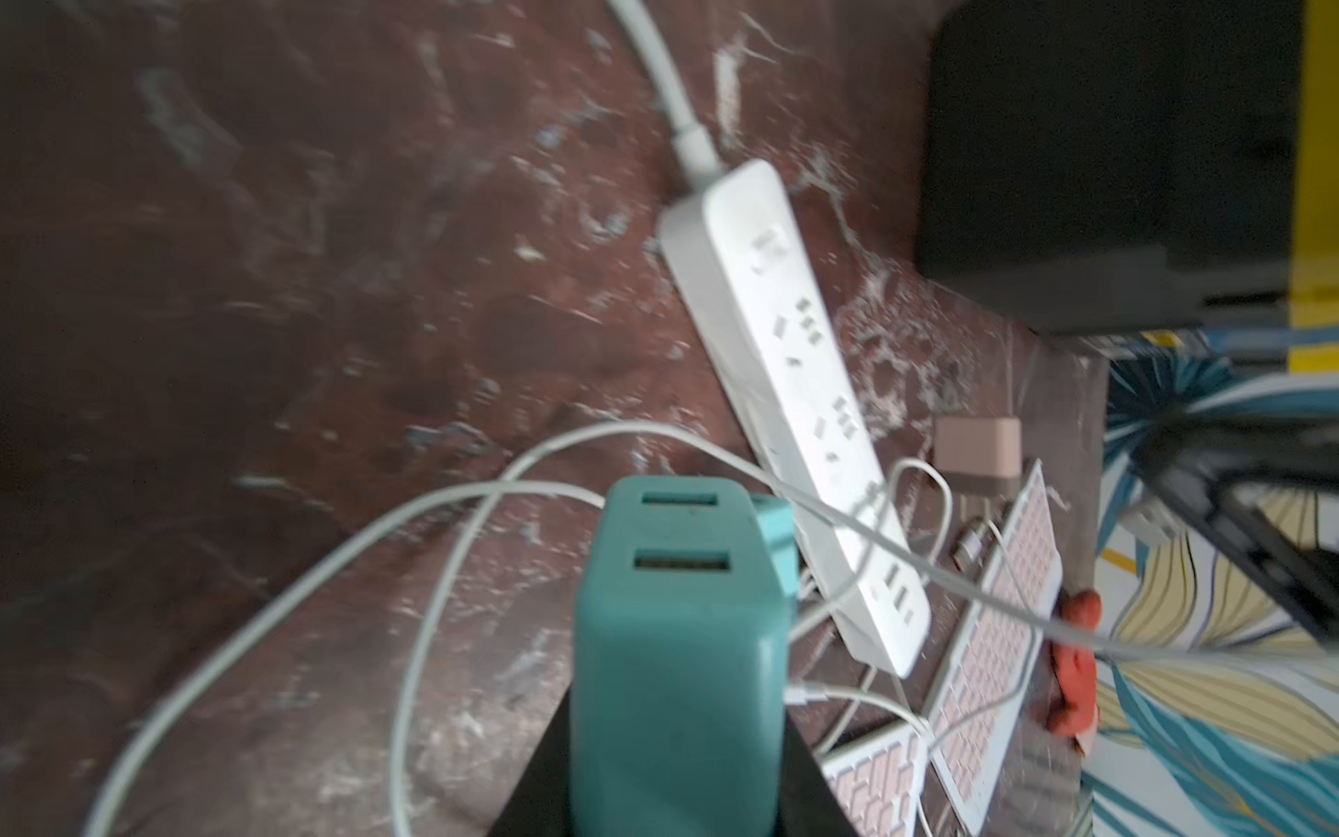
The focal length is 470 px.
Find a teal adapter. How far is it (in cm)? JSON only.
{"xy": [678, 653], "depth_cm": 5.3}
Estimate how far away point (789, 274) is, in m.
0.166
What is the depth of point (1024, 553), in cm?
39.4
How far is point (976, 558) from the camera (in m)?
0.346
